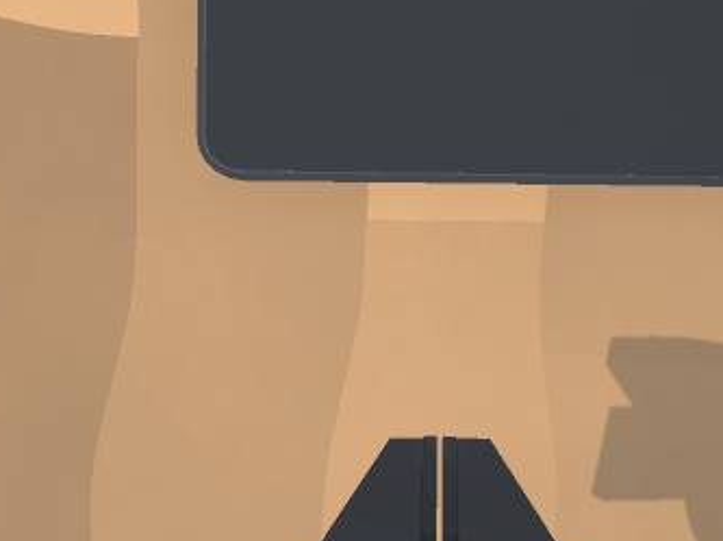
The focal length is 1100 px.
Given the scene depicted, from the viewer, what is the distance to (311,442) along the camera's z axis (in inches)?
9.75

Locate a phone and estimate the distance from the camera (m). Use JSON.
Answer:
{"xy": [515, 27], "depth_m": 0.236}

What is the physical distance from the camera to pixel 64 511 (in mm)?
248

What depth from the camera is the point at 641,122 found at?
0.24 metres

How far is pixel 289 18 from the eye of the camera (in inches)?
9.25

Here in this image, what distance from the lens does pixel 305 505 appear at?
248 mm

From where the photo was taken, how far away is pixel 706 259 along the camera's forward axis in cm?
24.7

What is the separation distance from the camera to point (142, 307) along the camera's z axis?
246 mm

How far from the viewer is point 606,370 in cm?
24.8
